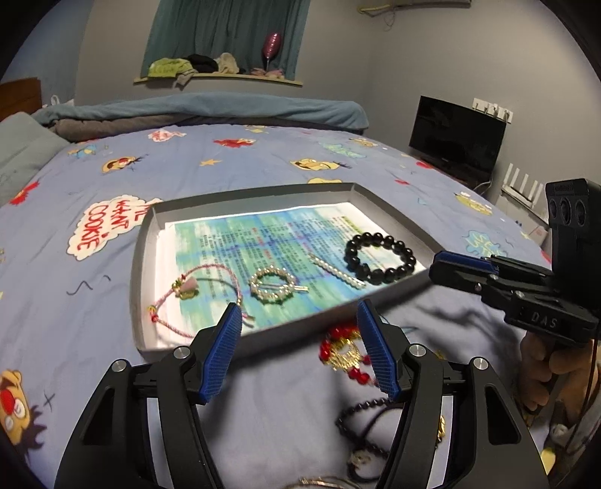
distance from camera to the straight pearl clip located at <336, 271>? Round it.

It's 22 cm away.

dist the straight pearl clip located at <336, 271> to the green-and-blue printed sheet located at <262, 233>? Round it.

approx 10 cm

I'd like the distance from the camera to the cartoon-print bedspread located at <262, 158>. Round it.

I'd estimate 52 cm.

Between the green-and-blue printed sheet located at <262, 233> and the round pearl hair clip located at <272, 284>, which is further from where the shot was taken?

Farther: the green-and-blue printed sheet

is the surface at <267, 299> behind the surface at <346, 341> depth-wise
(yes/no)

yes

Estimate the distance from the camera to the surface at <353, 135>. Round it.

107 cm or so.

